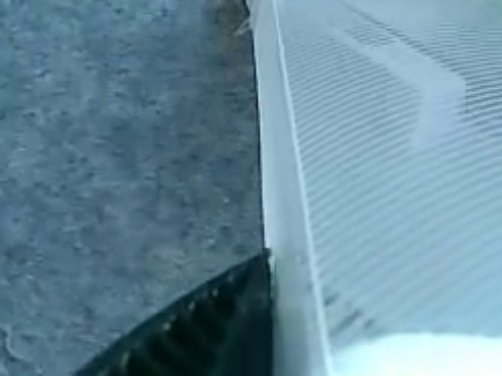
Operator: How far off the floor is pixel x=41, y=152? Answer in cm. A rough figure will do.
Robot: 0
